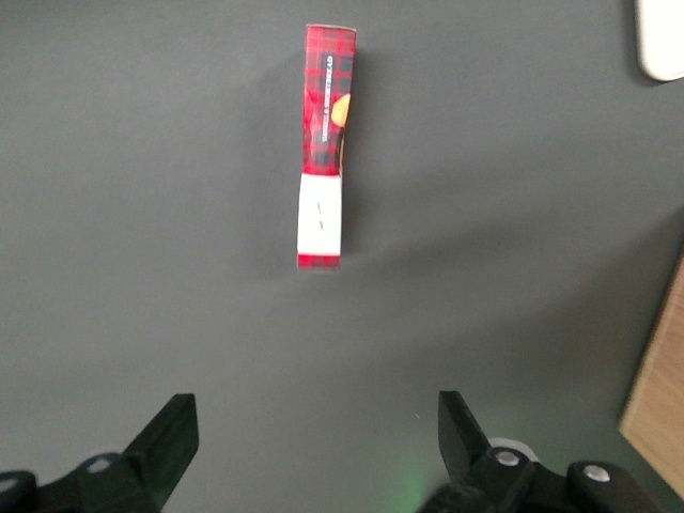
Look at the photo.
object width the cookie box: 3.6 centimeters.
est. length of the cookie box: 20.6 centimeters.
viewer distance to the tray: 43.8 centimeters.
